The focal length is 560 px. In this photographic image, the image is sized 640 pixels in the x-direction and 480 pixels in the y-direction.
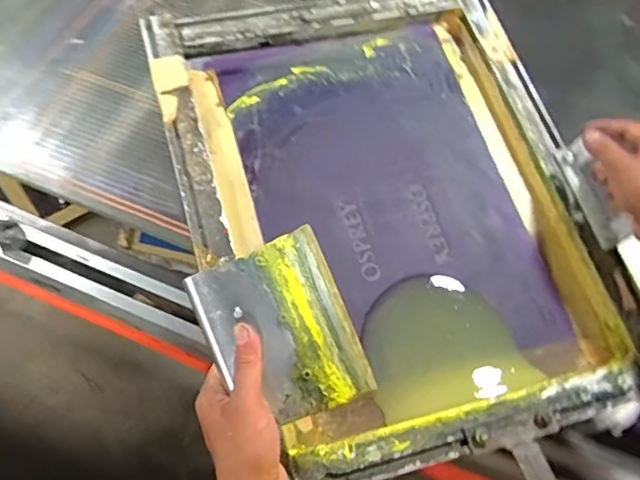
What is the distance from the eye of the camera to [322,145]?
636 mm

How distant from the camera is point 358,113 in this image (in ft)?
2.19

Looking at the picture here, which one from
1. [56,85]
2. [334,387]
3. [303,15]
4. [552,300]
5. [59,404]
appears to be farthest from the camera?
[59,404]

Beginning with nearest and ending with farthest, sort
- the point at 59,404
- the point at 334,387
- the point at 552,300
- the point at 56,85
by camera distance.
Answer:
1. the point at 334,387
2. the point at 552,300
3. the point at 56,85
4. the point at 59,404

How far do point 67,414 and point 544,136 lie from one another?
1288mm

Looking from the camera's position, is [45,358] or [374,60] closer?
[374,60]

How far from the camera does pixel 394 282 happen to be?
1.915 feet

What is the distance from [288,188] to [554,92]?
0.53 metres

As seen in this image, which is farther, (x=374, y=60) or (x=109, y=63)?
(x=109, y=63)

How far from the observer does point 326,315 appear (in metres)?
0.44

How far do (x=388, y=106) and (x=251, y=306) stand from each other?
13.57 inches

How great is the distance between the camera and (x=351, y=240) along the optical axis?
59.4cm

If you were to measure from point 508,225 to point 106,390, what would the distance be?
3.820 feet

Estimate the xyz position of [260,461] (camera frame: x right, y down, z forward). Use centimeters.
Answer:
(-4.2, 15.6, 38.4)

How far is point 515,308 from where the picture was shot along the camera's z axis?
589 mm

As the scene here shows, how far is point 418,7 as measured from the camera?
70.5 centimetres

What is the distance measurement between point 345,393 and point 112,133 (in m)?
0.58

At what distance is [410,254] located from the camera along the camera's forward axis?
23.64 inches

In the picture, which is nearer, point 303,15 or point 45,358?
point 303,15

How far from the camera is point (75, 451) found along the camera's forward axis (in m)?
1.34

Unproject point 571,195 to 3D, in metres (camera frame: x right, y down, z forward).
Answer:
(0.266, -0.046, 0.623)

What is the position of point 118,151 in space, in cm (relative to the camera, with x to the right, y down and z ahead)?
(-29.8, -13.0, 80.8)

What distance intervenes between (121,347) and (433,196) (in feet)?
3.59
